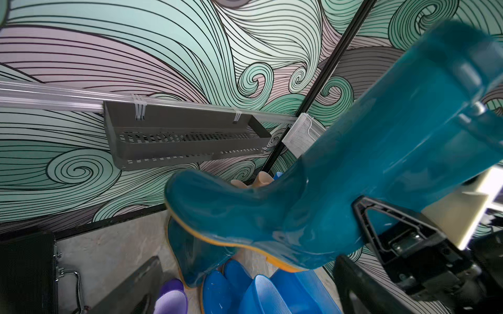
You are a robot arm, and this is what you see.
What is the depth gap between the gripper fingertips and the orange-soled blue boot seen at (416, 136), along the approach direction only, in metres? approx. 0.080 metres
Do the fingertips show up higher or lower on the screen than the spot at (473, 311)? higher
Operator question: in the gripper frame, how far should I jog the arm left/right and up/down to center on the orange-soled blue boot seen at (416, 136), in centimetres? 14.4 centimetres to the right, then 3.7 centimetres up
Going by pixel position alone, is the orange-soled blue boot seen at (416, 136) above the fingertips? yes
